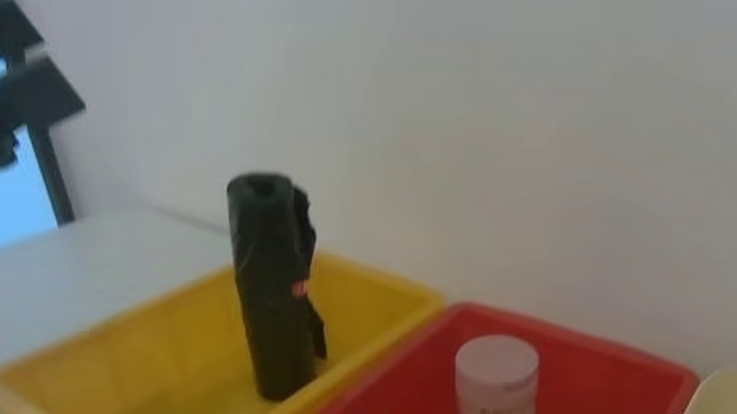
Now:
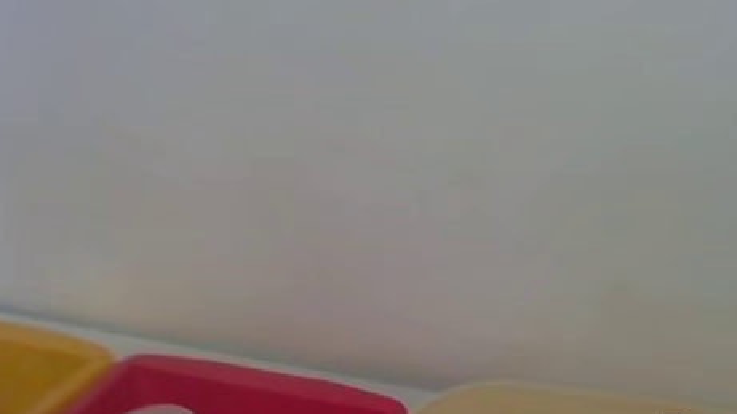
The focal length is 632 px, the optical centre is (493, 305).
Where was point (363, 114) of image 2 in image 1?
[688, 131]
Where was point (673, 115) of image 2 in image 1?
out of view
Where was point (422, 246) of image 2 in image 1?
[708, 250]
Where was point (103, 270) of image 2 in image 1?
[417, 242]
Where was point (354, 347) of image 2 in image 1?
[616, 335]
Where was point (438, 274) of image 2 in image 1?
[717, 276]
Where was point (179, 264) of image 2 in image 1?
[484, 243]
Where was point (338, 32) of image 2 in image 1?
[686, 62]
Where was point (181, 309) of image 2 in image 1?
[472, 282]
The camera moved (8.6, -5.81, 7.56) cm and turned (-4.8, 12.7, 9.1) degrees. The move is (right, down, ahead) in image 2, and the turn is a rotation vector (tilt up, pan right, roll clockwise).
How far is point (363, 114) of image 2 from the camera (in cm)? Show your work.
In image 1: (688, 131)
Lens distortion: small
Corrected for the turn = (688, 131) rotated by (4.8, -12.7, -9.1) degrees = (513, 63)
Parallax in x = 513 − 363 = 150 px
Pixels from centre = 513 − 493 = 20 px
Depth = (focal length × move right − pixels from centre × move ahead) ÷ parallax = (632 × 8.6 − 20 × 7.56) ÷ 150 = (5435.2 − 151.2) ÷ 150 = 5284 ÷ 150 = 35.2 cm
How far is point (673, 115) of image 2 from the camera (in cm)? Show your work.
In image 1: out of view, so can't triangulate
Depth by eye ≈ 31.9 cm
